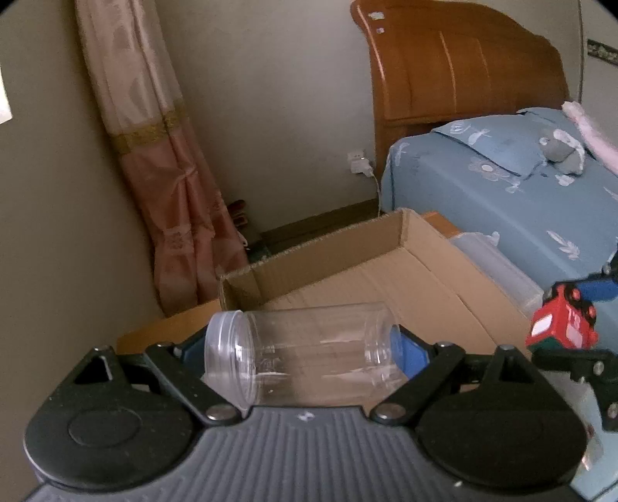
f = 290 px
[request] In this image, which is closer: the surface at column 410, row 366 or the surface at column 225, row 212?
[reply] The surface at column 410, row 366.
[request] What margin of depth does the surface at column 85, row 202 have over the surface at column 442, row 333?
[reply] Approximately 16.0 cm.
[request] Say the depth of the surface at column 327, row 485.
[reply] Approximately 3.6 cm.
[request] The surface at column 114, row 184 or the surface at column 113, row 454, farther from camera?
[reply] The surface at column 114, row 184.
